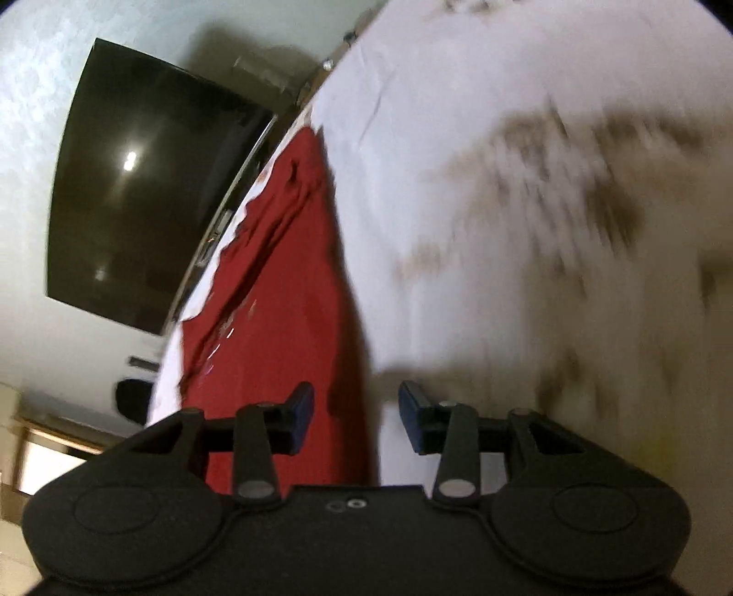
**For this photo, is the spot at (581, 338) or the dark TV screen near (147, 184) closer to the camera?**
Looking at the spot at (581, 338) and the dark TV screen near (147, 184), what sits nearer the lens is the spot at (581, 338).

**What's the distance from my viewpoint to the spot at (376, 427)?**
Along the camera's viewing axis, the spot at (376, 427) is 16cm out.

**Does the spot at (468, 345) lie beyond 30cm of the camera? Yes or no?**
no

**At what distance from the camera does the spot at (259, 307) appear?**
In camera coordinates, the spot at (259, 307) has a depth of 33cm.

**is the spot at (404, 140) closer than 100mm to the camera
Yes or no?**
no

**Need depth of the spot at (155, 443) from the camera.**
The spot at (155, 443) appears at a camera distance of 7cm.

